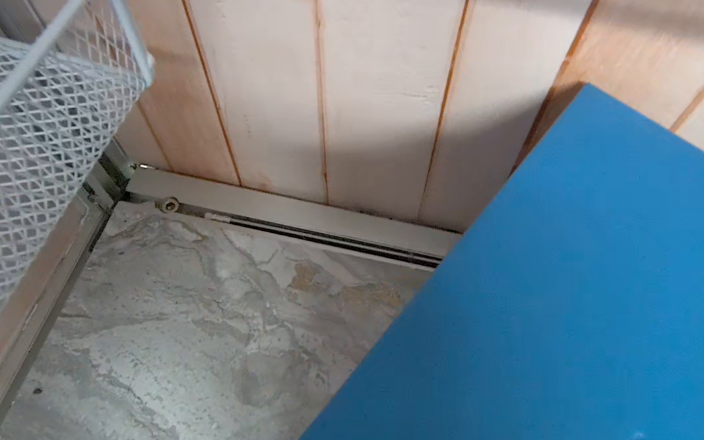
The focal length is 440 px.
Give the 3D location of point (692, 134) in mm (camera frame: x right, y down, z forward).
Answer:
(173, -41, 213)

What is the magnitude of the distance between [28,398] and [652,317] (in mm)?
308

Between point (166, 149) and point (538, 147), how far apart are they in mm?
256

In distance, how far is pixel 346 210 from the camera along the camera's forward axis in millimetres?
314

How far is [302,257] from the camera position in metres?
0.29

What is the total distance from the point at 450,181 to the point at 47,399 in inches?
10.15

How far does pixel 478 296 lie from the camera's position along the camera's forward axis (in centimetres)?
15.4

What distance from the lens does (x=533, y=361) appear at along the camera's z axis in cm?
14.2

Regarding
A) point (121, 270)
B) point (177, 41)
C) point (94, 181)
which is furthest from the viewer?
point (94, 181)

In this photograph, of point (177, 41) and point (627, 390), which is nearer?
point (627, 390)

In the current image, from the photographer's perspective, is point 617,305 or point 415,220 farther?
point 415,220

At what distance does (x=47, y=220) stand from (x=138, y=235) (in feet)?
0.50

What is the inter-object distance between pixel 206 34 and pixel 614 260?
222 mm

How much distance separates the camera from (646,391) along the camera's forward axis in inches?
5.38

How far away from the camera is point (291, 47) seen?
23.5 cm

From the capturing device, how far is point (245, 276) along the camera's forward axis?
0.29 metres

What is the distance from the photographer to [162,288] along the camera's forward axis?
28.3 centimetres

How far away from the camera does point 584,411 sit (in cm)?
13.4

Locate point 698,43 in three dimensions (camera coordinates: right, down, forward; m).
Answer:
(0.148, -0.070, 0.180)

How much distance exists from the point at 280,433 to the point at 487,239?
0.510ft

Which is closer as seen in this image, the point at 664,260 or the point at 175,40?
the point at 664,260

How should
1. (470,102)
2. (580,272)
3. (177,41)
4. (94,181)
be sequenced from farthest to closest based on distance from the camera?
(94,181), (177,41), (470,102), (580,272)

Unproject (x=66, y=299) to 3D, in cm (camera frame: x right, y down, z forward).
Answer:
(-17.1, 4.5, 28.2)
